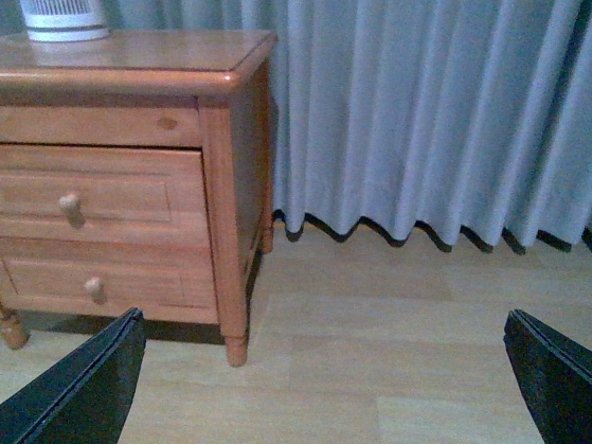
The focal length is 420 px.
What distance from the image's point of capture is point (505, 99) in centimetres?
90.1

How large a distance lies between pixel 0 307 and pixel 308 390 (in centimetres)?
54.3

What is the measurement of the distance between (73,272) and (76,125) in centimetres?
24.3

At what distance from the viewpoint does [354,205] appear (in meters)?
1.049

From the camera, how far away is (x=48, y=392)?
0.069 metres

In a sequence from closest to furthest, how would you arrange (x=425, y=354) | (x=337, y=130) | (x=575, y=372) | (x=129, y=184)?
(x=575, y=372) → (x=129, y=184) → (x=425, y=354) → (x=337, y=130)

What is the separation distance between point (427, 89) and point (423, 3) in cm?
16.1

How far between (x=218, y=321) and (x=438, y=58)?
2.181ft

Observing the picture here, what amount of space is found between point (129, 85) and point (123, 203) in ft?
0.572

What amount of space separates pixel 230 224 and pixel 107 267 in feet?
0.716

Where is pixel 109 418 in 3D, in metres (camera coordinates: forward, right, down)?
(0.083, -0.037, 0.039)

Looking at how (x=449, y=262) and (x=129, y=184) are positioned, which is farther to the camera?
(x=449, y=262)

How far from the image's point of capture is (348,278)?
988 mm

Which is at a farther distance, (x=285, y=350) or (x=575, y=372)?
(x=285, y=350)

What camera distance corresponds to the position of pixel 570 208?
1.014 meters

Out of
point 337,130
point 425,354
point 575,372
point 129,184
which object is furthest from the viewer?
point 337,130

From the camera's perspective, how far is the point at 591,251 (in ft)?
3.560

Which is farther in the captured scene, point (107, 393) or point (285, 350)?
point (285, 350)

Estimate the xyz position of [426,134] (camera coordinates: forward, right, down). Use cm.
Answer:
(93.9, 28.7, -19.4)

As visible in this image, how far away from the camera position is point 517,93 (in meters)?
0.886

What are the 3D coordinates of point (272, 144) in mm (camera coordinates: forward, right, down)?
(988, -55, -180)

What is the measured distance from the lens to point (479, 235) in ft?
3.479

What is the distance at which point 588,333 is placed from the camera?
835mm
